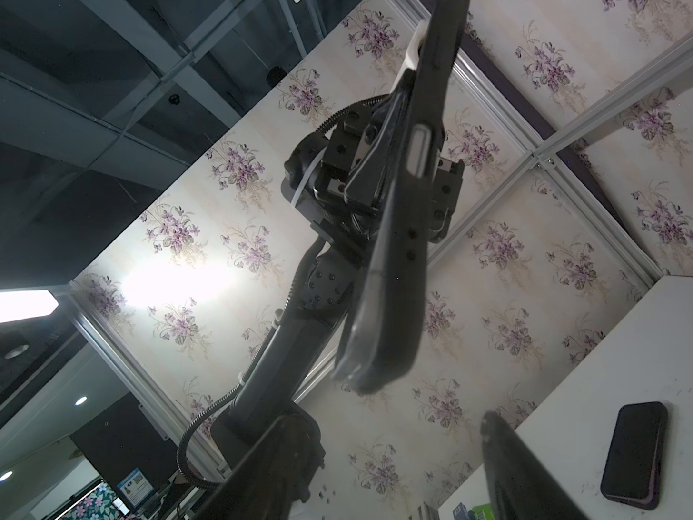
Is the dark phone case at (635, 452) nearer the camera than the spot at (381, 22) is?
Yep

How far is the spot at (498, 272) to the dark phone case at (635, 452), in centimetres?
Around 39.8 cm

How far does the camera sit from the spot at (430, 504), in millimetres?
Around 758 mm

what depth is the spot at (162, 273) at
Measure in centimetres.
Around 81.9 cm

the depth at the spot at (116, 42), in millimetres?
Around 2303 mm

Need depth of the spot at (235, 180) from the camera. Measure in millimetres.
Around 804 mm

